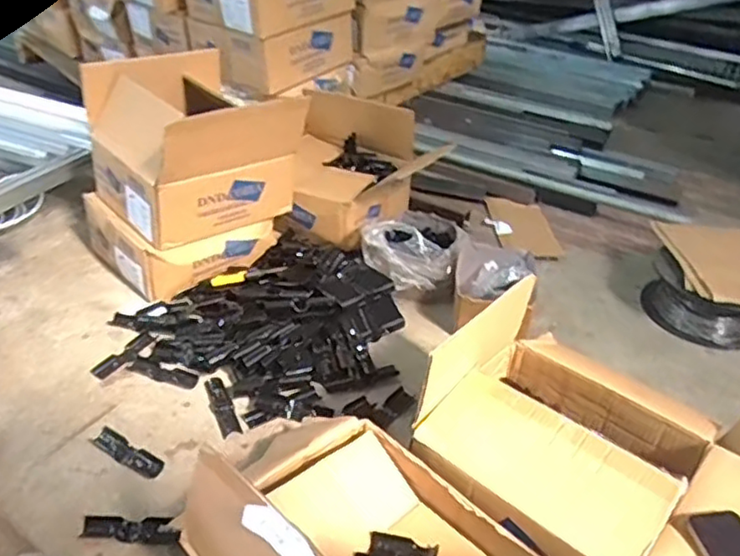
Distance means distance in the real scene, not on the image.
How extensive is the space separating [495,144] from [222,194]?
2.974 ft

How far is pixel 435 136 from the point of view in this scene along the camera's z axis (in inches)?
71.36

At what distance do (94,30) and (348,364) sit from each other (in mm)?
1361

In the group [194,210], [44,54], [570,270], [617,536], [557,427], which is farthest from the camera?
[44,54]

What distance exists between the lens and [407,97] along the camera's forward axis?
2.013m

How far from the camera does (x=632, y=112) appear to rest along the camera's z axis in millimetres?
2279

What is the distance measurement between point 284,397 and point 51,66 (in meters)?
1.514

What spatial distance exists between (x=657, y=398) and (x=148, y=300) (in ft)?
3.041

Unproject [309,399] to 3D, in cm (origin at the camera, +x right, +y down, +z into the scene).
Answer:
(-10.0, 20.2, 107.7)

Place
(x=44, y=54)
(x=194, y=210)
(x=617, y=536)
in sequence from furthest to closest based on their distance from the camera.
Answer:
(x=44, y=54) > (x=194, y=210) > (x=617, y=536)

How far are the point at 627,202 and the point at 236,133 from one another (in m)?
1.026

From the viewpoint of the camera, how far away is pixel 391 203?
4.966 feet

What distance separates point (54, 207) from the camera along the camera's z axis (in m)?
1.542

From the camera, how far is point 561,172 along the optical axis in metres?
1.756

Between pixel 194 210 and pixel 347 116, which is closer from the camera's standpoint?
pixel 194 210

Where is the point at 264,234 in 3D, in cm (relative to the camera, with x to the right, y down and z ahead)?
(-22.3, -9.1, 137.2)

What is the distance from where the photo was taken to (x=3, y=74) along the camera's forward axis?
2.106 metres

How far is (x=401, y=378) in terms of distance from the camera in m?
1.118

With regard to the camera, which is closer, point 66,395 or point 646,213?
point 66,395

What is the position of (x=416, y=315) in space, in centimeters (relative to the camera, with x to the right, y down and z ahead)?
(9.0, 7.2, 126.2)

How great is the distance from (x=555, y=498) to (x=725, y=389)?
1.789 feet

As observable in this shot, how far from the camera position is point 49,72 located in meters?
2.028
